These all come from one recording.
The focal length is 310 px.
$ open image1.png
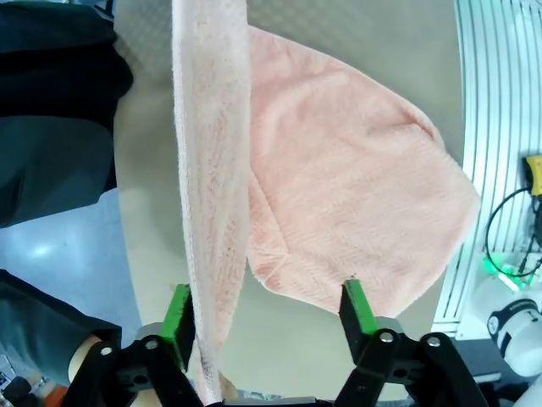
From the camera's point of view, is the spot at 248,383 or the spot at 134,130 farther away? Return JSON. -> {"estimate": "spot at 248,383"}
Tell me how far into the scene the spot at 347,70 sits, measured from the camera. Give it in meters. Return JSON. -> {"estimate_m": 0.406}
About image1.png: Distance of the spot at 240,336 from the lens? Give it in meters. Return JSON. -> {"estimate_m": 0.566}
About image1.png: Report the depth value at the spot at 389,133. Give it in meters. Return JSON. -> {"estimate_m": 0.408}
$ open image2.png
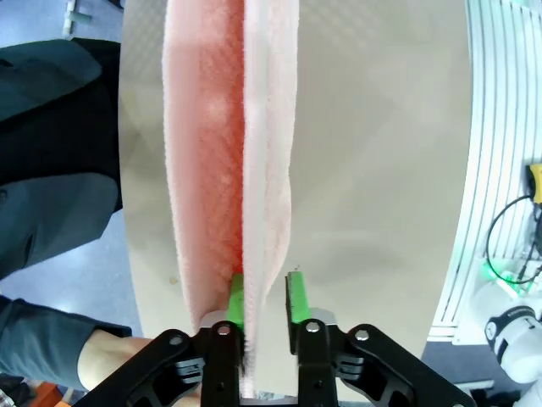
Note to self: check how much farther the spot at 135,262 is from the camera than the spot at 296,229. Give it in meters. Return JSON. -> {"estimate_m": 0.087}
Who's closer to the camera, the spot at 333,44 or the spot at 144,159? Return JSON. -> {"estimate": "spot at 333,44"}
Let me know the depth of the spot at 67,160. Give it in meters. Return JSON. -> {"estimate_m": 0.416}
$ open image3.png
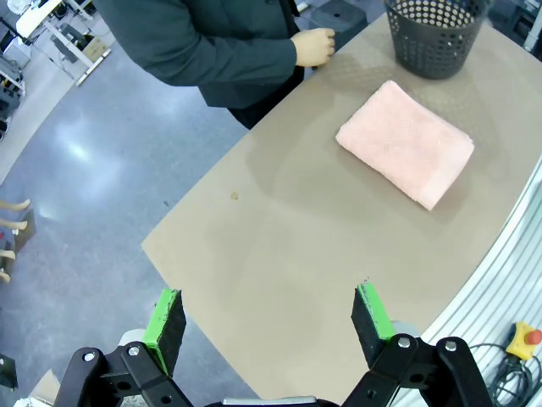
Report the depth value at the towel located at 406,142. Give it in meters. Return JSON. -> {"estimate_m": 0.582}
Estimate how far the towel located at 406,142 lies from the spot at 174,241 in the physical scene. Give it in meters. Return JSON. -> {"estimate_m": 0.566}
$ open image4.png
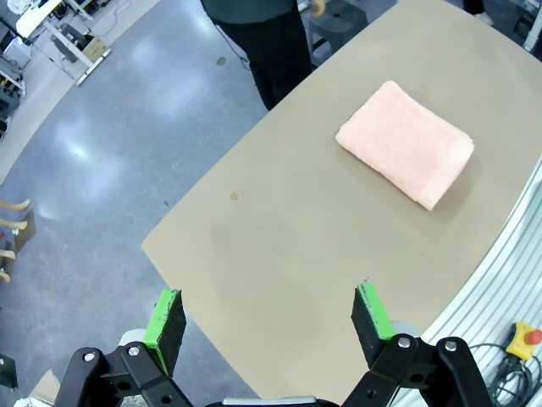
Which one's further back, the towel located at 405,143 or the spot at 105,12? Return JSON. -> {"estimate": "spot at 105,12"}
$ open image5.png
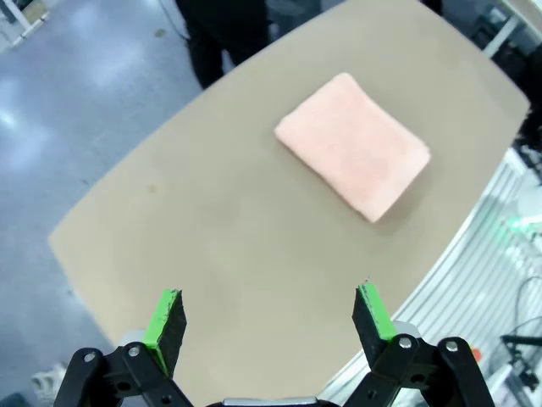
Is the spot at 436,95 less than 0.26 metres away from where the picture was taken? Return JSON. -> {"estimate": false}
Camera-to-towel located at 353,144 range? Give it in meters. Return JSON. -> {"estimate_m": 0.543}
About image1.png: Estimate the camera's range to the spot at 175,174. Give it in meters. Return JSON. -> {"estimate_m": 0.504}
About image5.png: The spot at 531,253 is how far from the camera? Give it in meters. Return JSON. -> {"estimate_m": 0.683}
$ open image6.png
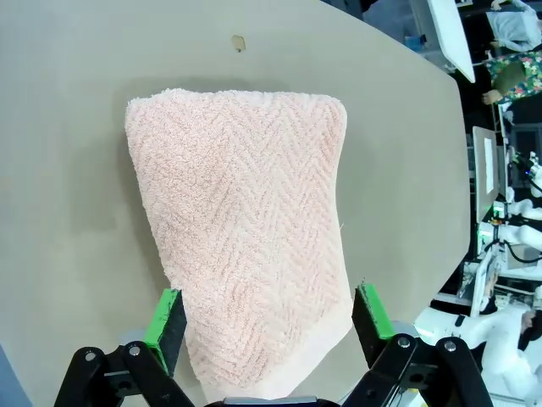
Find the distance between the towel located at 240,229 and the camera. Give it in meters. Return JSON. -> {"estimate_m": 0.209}
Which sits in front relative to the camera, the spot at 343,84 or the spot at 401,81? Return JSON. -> {"estimate": "spot at 343,84"}
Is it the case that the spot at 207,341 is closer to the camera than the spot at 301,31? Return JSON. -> {"estimate": true}
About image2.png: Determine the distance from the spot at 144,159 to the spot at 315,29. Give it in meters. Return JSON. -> {"estimate_m": 0.359}
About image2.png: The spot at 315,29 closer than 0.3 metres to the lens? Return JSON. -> {"estimate": false}
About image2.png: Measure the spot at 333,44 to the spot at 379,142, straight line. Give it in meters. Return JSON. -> {"estimate_m": 0.163}
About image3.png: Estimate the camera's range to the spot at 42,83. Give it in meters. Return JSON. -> {"estimate_m": 2.733}
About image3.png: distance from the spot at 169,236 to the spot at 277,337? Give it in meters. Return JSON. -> {"estimate_m": 0.349}
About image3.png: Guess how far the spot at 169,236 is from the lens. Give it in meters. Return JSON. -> {"estimate_m": 0.714}
